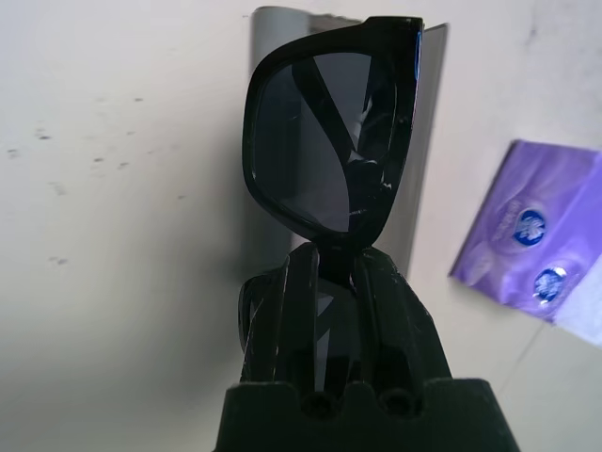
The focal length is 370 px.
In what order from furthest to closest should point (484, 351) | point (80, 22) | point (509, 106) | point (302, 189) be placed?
1. point (484, 351)
2. point (509, 106)
3. point (80, 22)
4. point (302, 189)

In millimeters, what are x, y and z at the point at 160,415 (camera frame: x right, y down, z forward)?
(-84, 117, 227)

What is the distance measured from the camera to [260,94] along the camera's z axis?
117 mm

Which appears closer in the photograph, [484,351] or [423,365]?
[423,365]

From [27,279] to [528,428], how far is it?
53.9 centimetres

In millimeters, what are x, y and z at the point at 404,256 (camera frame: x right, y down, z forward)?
(62, 18, 214)

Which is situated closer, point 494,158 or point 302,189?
point 302,189

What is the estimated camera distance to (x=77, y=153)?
166mm

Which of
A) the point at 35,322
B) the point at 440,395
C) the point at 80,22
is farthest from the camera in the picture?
the point at 35,322

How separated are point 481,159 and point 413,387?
248 mm

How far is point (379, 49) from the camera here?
0.099 metres

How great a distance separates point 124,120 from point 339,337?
0.135 metres

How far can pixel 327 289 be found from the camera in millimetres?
124

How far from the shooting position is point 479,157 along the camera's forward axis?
27.4cm

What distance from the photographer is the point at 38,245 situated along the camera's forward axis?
17.1 centimetres

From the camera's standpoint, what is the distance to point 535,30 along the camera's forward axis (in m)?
0.259

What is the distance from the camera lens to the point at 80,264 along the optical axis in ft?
0.593

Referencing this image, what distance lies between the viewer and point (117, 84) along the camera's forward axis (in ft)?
0.539

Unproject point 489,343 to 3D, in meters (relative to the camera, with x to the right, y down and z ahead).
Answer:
(0.185, 0.113, 0.354)

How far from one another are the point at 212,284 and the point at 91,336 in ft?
0.221

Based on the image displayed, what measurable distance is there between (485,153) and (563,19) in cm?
11.0

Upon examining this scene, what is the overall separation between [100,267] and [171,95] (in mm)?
92

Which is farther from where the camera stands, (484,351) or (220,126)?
(484,351)
